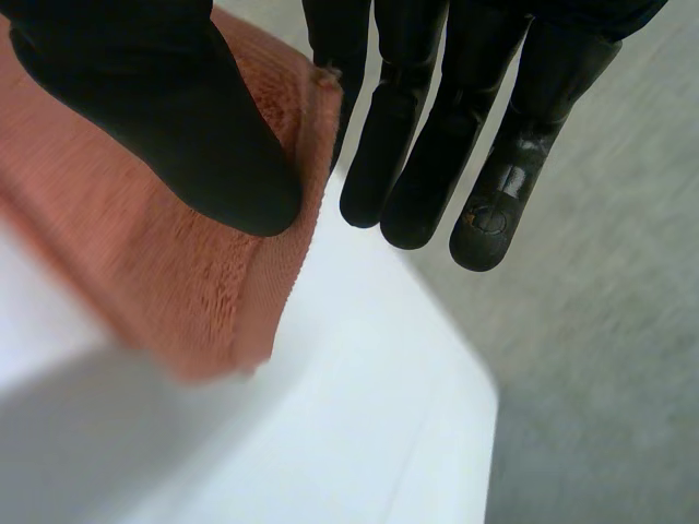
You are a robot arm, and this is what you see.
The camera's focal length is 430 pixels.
Operator: From the camera, how far is the point at (643, 499)? Measure in millimeters. A rough figure will do. Spell it out.
Robot: Six hundred eighty-seven millimetres
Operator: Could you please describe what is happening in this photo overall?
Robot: A black robotic hand is reaching in from the top of the picture, with its thumb against the edge of a reddish-orange towel-like cloth. The cloth is over a smooth white surface with a rounded corner, and a blurry grey floor can be seen beyond it.
Operator: depth from camera for the grey floor @ (612, 392)
Measure in millimeters. A rough figure will do. Spell it out.
Robot: Six hundred sixty-eight millimetres
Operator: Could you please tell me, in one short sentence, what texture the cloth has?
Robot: The cloth has a fuzzy, looped texture like terry towelling, with a flatter ribbed band along its edge.
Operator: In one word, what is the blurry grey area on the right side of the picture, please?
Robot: Floor
Operator: What's the length of the vector from the grey floor @ (612, 392) to the point at (73, 399)? Measure in millimeters. A rough figure will do. Spell it out.
Robot: Seven hundred twenty-six millimetres
